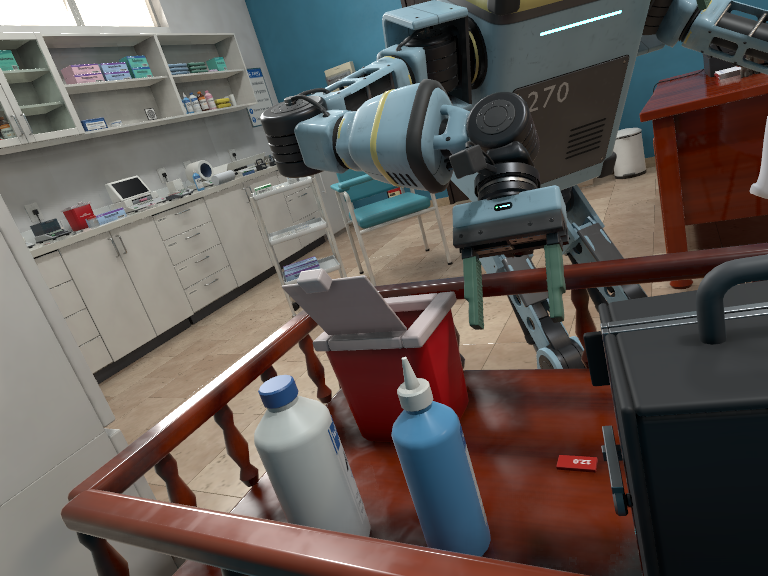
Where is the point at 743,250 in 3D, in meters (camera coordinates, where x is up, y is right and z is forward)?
(0.038, 0.364, 0.528)

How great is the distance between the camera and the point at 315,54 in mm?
5463

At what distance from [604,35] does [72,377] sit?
1.005m

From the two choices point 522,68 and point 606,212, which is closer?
point 522,68

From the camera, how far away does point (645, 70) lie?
4.271 m

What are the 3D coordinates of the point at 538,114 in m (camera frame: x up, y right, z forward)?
(0.334, 0.297, 1.003)

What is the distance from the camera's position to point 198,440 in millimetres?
2227

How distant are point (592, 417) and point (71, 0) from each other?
16.189 ft

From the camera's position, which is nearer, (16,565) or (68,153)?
(16,565)

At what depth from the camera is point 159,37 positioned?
430.2cm

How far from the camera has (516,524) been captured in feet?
1.503

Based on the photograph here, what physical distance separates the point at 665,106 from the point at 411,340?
78.22 inches

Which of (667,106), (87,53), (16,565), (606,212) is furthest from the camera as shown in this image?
(87,53)

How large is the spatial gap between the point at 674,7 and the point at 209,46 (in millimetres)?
4962

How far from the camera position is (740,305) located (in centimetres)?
28.6

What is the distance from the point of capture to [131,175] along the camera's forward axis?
4216 millimetres

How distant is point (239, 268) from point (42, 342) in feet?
12.565

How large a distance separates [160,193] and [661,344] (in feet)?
15.436

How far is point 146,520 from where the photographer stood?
15.18 inches

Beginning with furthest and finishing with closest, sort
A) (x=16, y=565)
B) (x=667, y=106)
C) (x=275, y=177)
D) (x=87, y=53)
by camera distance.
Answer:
(x=275, y=177), (x=87, y=53), (x=667, y=106), (x=16, y=565)

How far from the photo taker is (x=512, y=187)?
0.530 meters

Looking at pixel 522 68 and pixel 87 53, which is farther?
pixel 87 53

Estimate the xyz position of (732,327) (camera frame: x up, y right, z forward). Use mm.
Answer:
(-20, 181, 270)
